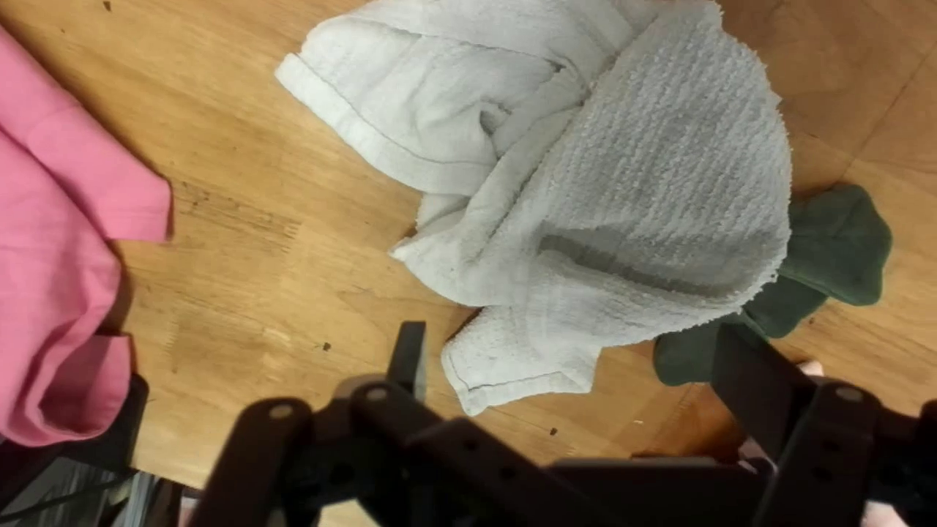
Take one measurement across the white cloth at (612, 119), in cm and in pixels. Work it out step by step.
Actual size ≈ 16.9 cm
Opposite edges: (418, 229), (743, 46)
Size in pixels = √((743 − 418)² + (229 − 46)²) = 373 px
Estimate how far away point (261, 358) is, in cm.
34.1
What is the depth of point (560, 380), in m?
0.331
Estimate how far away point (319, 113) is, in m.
0.279
